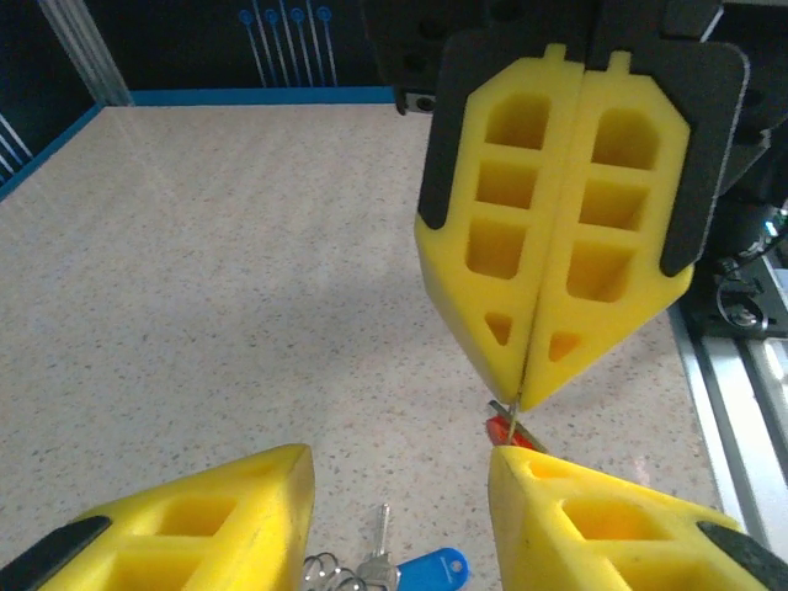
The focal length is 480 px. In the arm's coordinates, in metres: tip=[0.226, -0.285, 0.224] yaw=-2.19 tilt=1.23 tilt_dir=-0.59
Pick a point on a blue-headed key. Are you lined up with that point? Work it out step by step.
Blue-headed key: at (430, 571)
Where the gripper would land if it went straight down: below the picture
Offset right in the picture ≈ -0.003 m
Offset up in the picture ≈ 0.031 m
Picture right, in the arm's axes = (cos(yaw), sin(yaw)) = (cos(-2.19), sin(-2.19)) = (-0.580, -0.814)
Picture up, in the arm's axes = (-sin(yaw), cos(yaw)) = (0.814, -0.580)
Move = offset right * picture right + offset up * picture up = -0.003 * (-0.580, -0.814) + 0.031 * (0.814, -0.580) = (0.027, -0.016) m
Goal = tip + move = (0.226, -0.285) + (0.027, -0.016) = (0.253, -0.301) m
Length of the move = sqrt(0.027^2 + (-0.016)^2) = 0.031 m
Lined up (within 0.02 m)? 0.031 >= 0.02, so no
